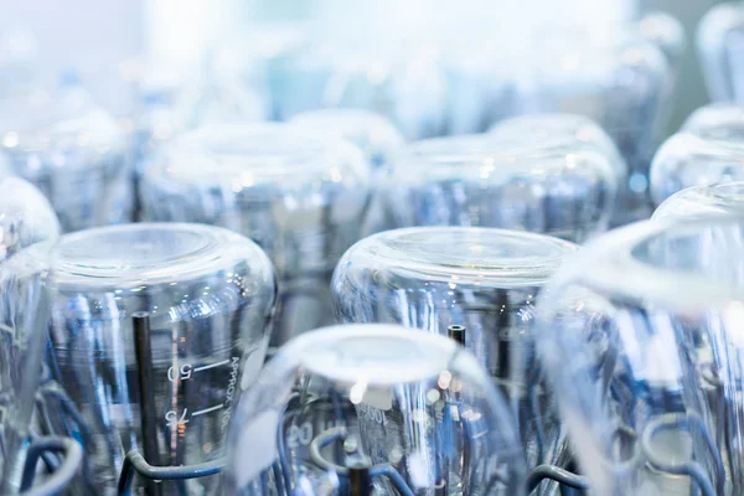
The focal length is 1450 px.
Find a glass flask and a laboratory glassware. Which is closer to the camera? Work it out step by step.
Glass flask: pixel (168, 325), depth ≈ 35.3 cm
Laboratory glassware: pixel (270, 203), depth ≈ 43.7 cm
Depths: 35.3 < 43.7
Closer to the camera: glass flask
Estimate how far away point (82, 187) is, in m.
0.507
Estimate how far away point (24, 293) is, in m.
0.340
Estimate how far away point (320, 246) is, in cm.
44.2
